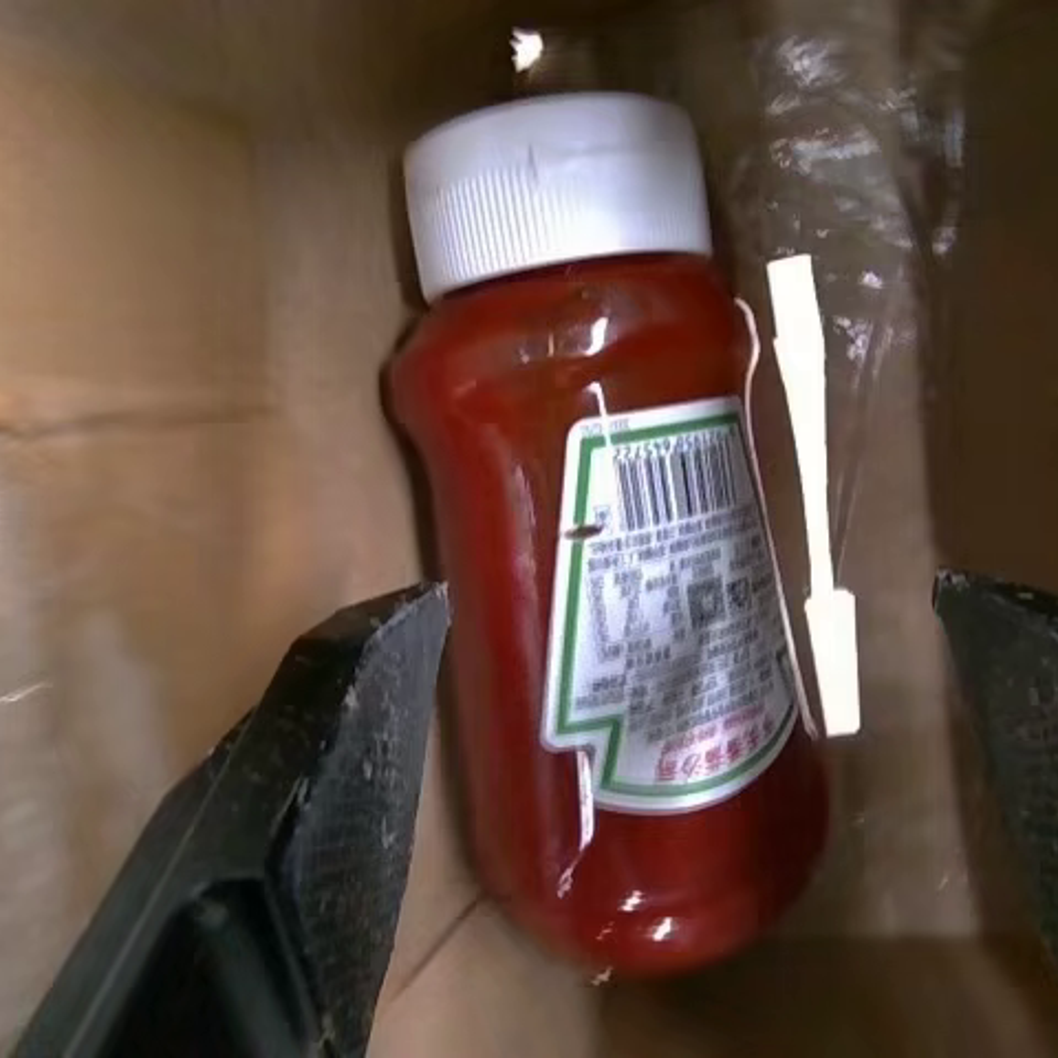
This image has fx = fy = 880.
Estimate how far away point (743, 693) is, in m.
0.135
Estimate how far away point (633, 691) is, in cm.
12.8
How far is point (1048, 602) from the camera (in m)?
0.084
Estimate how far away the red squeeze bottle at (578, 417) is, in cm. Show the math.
Physical size ≈ 13.0 cm
Opposite edges: (522, 101), (677, 969)
Size in the image = √((677 − 522)² + (969 − 101)²) = 882 px
Distance = focal length × physical size / size in the image = 880 × 13.0 / 882 = 13.0 cm
